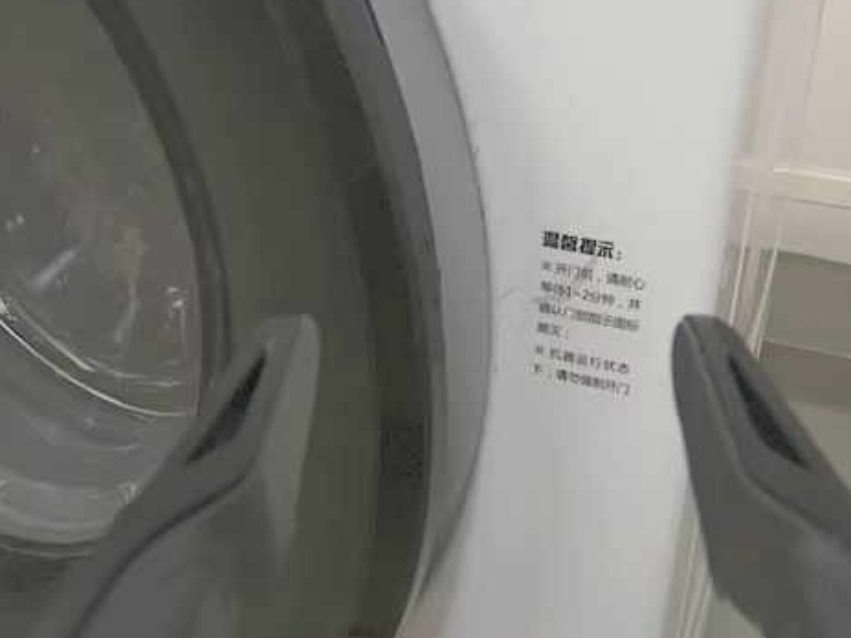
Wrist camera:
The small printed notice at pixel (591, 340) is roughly 3.0 cm across.
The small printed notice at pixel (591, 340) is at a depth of 24.4 cm.
